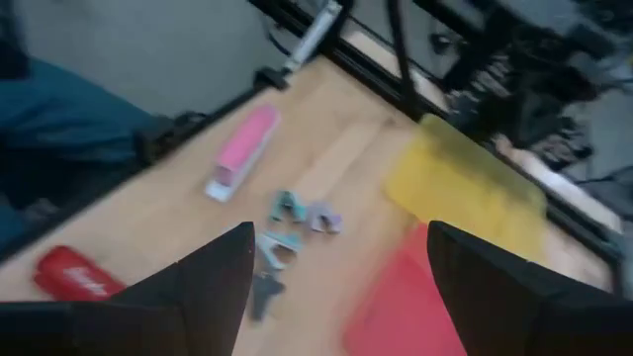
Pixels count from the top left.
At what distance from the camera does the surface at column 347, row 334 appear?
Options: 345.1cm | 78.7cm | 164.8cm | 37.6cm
37.6cm
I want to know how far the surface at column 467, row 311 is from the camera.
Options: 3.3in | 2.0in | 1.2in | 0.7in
3.3in
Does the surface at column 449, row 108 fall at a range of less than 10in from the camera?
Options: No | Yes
No
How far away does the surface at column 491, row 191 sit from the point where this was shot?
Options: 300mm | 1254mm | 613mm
613mm
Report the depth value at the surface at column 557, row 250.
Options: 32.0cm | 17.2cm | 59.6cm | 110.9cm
59.6cm
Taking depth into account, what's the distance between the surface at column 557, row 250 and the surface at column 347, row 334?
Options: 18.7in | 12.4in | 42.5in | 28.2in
18.7in
